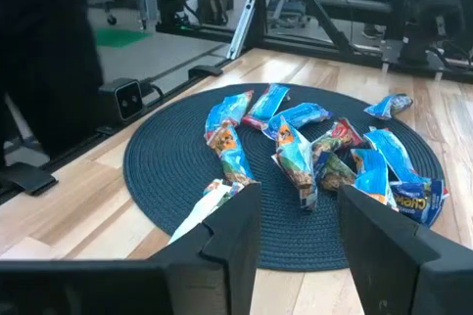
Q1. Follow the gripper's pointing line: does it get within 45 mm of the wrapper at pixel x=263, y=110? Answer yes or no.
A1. no

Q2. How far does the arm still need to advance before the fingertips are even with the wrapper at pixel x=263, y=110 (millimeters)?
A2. about 318 mm

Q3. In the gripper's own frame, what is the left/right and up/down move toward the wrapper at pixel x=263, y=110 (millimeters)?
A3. 20 mm to the left, 55 mm down

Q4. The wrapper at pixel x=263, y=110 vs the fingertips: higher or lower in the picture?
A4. higher

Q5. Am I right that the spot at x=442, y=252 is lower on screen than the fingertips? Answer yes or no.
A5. yes

